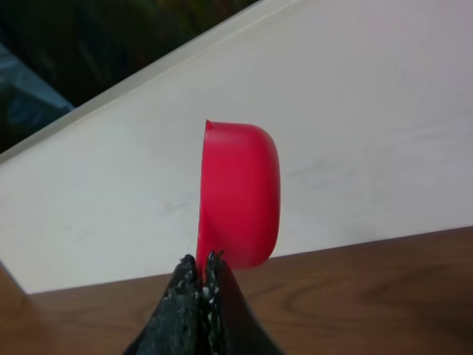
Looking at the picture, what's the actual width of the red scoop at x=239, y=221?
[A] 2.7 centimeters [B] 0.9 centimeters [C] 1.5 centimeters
A

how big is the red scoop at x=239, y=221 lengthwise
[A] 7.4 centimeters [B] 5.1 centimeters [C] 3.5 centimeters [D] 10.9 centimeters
B

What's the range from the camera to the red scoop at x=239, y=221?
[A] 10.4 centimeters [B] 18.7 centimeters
A

